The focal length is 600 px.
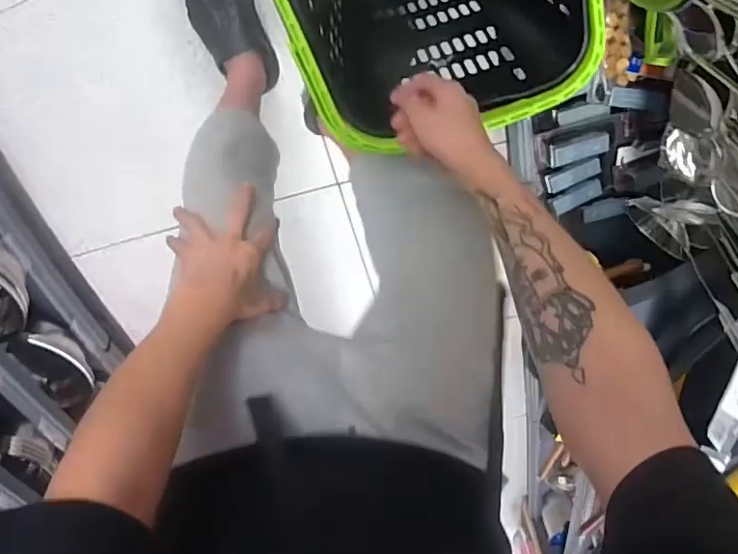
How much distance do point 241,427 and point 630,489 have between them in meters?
0.336

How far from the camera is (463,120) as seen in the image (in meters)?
0.537

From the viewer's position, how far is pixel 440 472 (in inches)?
22.05

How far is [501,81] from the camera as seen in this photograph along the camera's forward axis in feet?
2.494

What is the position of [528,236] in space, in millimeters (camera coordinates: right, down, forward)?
(121, -29, 441)

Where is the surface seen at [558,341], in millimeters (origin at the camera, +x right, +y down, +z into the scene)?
(129, 46, 394)

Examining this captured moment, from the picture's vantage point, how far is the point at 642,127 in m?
1.055

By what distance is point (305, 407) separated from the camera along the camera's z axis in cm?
55.5

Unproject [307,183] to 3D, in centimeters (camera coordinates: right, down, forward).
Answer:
(-13.2, -19.9, 126.9)

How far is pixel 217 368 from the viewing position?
0.539 meters

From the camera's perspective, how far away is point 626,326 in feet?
1.207

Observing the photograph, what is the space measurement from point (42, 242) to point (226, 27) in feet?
2.103

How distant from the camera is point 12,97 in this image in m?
1.016

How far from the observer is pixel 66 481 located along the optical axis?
0.305m
